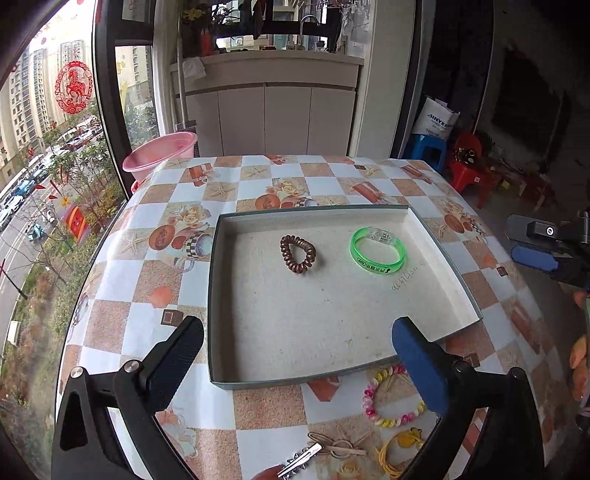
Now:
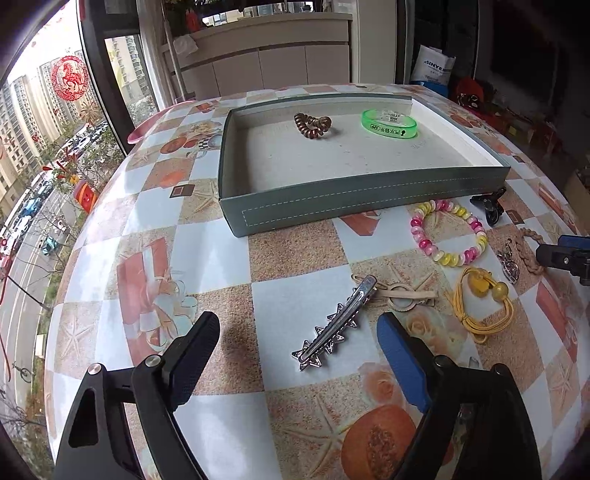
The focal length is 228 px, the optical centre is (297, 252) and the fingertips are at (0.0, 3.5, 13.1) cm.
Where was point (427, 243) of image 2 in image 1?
[372, 413]
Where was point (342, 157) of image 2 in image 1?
[321, 308]
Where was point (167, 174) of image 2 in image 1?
[156, 287]
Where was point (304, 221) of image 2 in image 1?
[277, 385]
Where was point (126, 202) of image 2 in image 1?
[119, 310]
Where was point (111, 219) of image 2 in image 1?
[107, 328]
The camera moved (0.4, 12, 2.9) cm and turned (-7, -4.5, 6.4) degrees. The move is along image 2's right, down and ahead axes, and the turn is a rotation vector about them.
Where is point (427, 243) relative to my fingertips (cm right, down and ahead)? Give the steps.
In image 1: (372, 413)
Lens distortion: too large to triangulate
Estimated depth ≈ 13.9 cm
Right of the camera ≈ 9.0 cm
Down from the camera ≈ -0.6 cm
Offset = (right, down, depth) − fingertips = (9.0, -0.6, 13.9) − (0.0, 3.5, 13.1) = (9.0, -4.1, 0.8) cm
Is that point where the fingertips would close? no
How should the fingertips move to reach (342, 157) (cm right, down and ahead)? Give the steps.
In image 1: (321, 308)
Lens distortion: too large to triangulate
Estimated depth ≈ 21.1 cm
Right of the camera ≈ 4.4 cm
Down from the camera ≈ -9.6 cm
Offset = (right, down, depth) − fingertips = (4.4, -9.6, 21.1) − (0.0, 3.5, 13.1) = (4.4, -13.1, 8.0) cm
Is that point where the fingertips would close? no
